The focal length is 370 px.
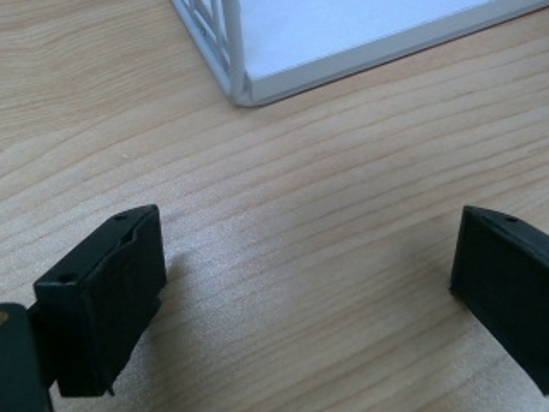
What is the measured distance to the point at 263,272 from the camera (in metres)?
0.105

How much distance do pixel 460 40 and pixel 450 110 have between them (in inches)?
1.55

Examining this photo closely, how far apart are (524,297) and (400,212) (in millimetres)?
47

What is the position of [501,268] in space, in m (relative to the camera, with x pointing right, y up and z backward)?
(0.046, -0.013, -0.075)

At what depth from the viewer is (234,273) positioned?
0.342 feet

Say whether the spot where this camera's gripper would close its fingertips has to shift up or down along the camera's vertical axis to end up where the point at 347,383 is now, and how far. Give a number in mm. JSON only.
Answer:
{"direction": "down", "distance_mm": 36}

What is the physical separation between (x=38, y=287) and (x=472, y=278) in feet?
0.282

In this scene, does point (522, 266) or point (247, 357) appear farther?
point (247, 357)

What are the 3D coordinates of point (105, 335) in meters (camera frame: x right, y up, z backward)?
(-0.030, -0.023, -0.066)

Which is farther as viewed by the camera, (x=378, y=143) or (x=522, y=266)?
(x=378, y=143)

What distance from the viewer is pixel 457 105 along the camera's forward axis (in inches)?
5.27

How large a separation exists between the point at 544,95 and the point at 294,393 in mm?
136

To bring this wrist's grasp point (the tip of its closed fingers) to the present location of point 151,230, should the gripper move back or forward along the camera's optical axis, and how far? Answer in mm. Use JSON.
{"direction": "back", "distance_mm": 29}

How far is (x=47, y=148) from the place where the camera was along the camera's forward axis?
0.124 metres

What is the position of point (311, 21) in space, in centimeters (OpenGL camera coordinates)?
(1.3, 6.5, -13.2)

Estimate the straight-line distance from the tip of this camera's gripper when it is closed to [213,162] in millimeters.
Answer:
37

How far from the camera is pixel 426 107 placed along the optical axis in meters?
0.134

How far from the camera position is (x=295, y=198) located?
0.116 metres

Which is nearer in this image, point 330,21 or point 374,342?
point 374,342

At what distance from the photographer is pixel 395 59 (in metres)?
0.144

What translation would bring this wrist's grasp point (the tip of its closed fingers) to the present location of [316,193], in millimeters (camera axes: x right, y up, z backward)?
(5, 12, -3)

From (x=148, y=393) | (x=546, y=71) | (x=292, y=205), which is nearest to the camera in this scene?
(x=148, y=393)

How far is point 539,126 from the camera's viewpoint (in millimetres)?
130

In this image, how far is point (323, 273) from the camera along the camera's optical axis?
105 mm

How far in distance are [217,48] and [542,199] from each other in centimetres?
11.8

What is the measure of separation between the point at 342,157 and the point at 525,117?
0.069 m

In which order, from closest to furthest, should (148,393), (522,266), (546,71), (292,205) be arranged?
(522,266) → (148,393) → (292,205) → (546,71)
